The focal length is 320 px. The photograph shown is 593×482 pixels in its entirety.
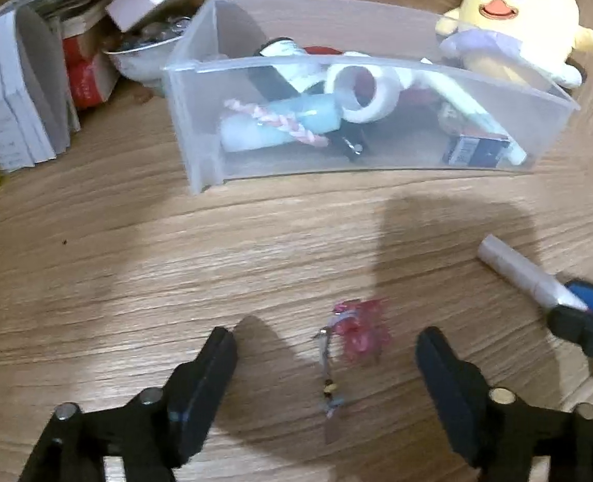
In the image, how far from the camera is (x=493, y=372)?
0.12 m

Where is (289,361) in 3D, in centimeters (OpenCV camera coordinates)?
(-0.4, 4.8, 12.2)

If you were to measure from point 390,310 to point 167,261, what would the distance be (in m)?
0.11

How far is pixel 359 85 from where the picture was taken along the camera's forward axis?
135 mm

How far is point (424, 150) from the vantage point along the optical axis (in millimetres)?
177

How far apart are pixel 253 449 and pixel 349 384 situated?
4.6 cm

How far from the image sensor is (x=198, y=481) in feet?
0.30

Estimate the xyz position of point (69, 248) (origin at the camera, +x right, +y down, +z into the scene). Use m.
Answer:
(-0.133, 0.003, 0.152)

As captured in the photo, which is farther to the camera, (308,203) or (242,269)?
(308,203)

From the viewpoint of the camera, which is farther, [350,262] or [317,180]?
[317,180]

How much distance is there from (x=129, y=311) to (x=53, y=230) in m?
0.09

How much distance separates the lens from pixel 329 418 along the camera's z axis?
10.7 cm

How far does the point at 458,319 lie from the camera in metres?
0.13

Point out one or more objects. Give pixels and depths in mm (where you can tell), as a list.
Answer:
- clear plastic bin (203, 87)
- thin chain (327, 363)
- red label (519, 268): 132 mm
- metal bowl (141, 59): 210 mm

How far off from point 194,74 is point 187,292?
9.6 cm

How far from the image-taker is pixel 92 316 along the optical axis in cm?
12.9

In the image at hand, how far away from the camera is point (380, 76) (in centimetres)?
13.1
